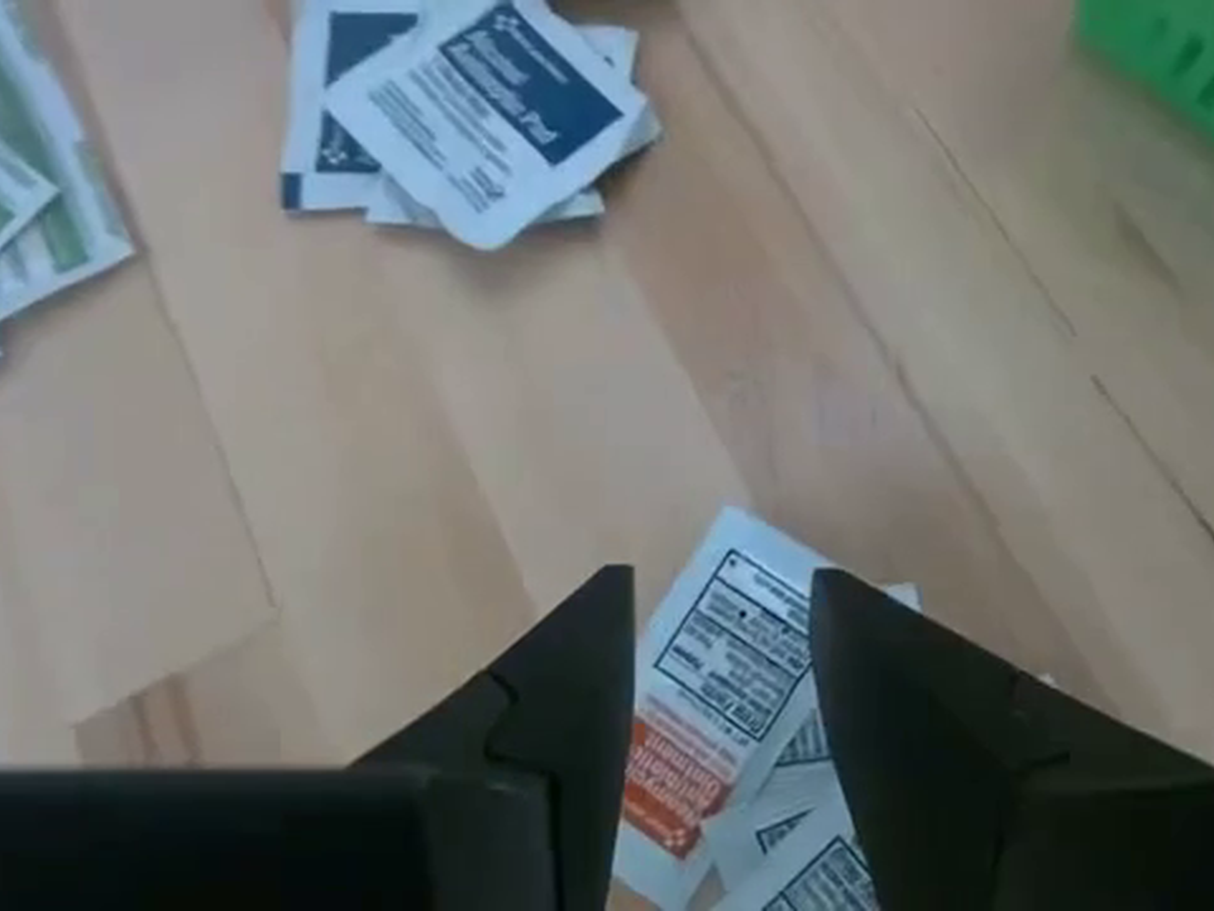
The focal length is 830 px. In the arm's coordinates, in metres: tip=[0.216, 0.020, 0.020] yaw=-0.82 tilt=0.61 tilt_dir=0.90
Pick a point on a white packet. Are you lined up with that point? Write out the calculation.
White packet: at (489, 110)
Where the gripper would land if it went straight down: (728, 609)
Gap right in the picture ≈ -0.044 m
Gap up in the picture ≈ 0.098 m
Picture right, in the arm's axes = (cos(yaw), sin(yaw)) = (cos(-0.82), sin(-0.82)) = (0.682, -0.731)
Picture up, in the arm's axes = (-sin(yaw), cos(yaw)) = (0.731, 0.682)
Move = gap right × picture right + gap up × picture up = -0.044 × (0.682, -0.731) + 0.098 × (0.731, 0.682) = (0.042, 0.099) m
Target = tip + move = (0.216, 0.020) + (0.042, 0.099) = (0.258, 0.119) m
Length of the move = √(0.042² + 0.099²) = 0.108 m
Lined up (within 0.02 m)? 0.108 ≥ 0.02, so no
